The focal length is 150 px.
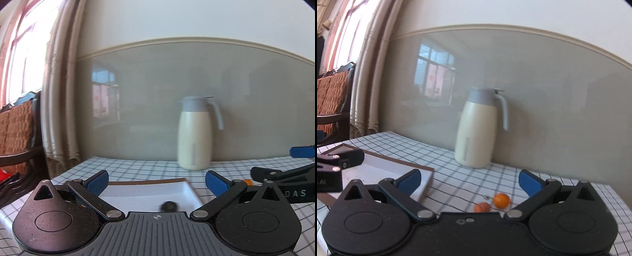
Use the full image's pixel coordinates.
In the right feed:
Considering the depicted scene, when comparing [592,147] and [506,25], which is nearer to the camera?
[592,147]

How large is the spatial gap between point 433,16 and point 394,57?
320mm

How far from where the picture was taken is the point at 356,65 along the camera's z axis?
2.004ft

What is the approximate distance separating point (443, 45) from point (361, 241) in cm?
73.1

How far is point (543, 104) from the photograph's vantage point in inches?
20.54

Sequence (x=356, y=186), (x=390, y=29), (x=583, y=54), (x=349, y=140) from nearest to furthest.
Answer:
1. (x=356, y=186)
2. (x=583, y=54)
3. (x=349, y=140)
4. (x=390, y=29)

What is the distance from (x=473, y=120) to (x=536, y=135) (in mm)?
251

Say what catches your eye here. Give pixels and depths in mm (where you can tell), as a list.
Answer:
- wooden chair (330, 102)
- tray (378, 169): 357 mm

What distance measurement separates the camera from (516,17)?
51.0cm

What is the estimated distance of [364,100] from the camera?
65.5cm

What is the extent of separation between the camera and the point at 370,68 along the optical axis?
63.2cm

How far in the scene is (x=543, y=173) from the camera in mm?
534

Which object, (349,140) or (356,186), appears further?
(349,140)

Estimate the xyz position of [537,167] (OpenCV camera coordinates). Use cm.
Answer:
(25.0, 15.5, 55.1)

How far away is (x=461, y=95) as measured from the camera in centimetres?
61.5

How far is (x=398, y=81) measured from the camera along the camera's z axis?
2.333ft

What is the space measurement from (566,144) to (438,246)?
0.597 meters

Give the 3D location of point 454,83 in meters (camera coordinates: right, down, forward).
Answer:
(-0.085, -0.189, 0.619)
